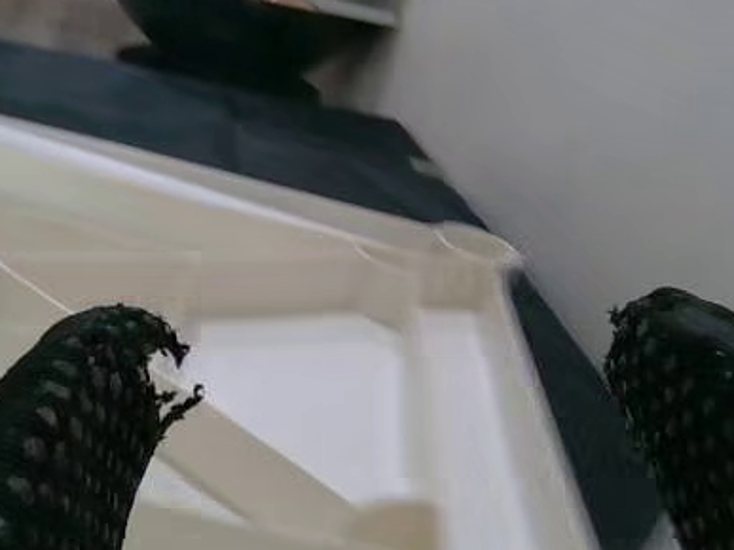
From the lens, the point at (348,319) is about 40.8 cm away.
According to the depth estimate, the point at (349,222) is 43.3 cm from the camera.
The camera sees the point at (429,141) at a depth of 80.7 cm.
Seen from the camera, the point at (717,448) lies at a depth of 7.8 cm.
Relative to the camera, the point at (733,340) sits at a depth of 8.2 cm.
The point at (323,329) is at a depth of 39.0 cm.
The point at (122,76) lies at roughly 77.7 cm from the camera.
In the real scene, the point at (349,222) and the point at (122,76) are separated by 45.5 cm, point to point.
